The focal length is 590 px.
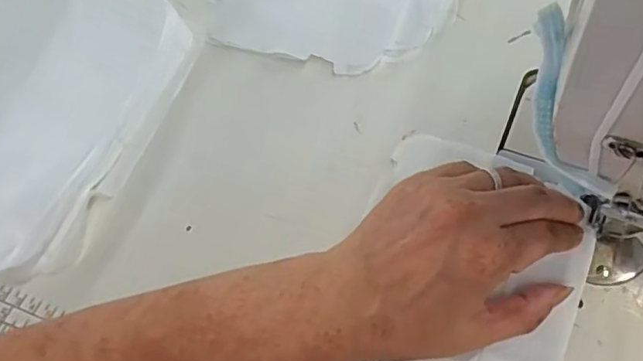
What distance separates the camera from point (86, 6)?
0.40m

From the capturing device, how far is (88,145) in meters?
0.37

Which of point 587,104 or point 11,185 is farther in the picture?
point 11,185

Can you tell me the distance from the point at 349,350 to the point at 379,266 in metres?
0.04

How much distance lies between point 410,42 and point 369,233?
0.515 ft

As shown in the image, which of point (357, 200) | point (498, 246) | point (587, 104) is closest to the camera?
point (587, 104)

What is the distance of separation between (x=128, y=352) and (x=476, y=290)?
15.1 cm

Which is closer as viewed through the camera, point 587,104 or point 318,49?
point 587,104

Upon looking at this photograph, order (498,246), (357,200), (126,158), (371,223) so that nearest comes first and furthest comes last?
(498,246), (371,223), (357,200), (126,158)

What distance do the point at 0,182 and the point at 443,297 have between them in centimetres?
24.8

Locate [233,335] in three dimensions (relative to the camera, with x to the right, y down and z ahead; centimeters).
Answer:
(-3.6, 6.8, 27.1)

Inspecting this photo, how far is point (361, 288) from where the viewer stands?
0.905 feet

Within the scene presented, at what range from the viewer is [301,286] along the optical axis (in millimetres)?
281

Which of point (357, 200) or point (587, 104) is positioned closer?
point (587, 104)

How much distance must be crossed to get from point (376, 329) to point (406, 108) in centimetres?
15.4

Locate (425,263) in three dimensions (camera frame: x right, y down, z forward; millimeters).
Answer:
(49, 38, 266)

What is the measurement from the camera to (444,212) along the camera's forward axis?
265 millimetres

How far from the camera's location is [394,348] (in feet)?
0.90

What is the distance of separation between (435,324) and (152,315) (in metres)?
0.12

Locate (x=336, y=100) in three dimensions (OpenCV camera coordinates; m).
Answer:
(0.013, -0.051, 0.380)

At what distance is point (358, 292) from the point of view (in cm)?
27.5

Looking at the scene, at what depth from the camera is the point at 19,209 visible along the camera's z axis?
356mm

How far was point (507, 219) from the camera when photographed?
0.877 feet
